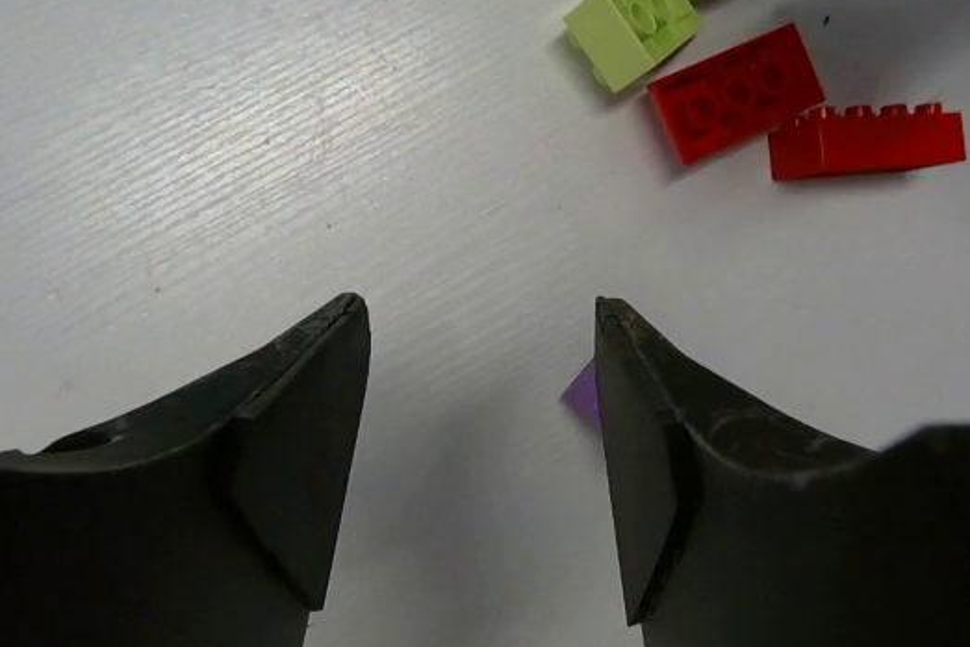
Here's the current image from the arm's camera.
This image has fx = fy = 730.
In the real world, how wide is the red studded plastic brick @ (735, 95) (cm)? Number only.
3.2

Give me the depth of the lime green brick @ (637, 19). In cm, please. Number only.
25.6

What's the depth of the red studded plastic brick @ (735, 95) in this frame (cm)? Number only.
26.5

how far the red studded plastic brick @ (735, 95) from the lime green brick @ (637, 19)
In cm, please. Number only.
4.6

